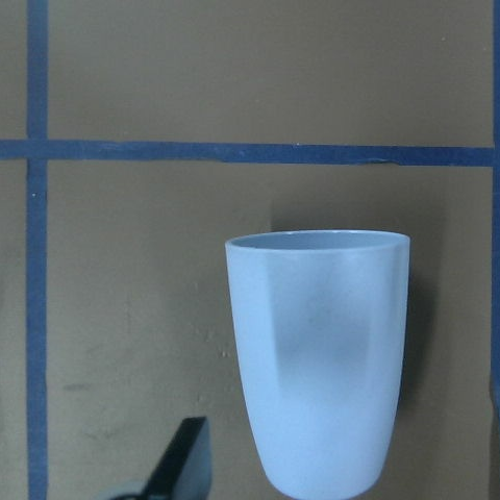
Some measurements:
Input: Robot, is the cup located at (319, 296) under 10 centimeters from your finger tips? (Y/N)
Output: Y
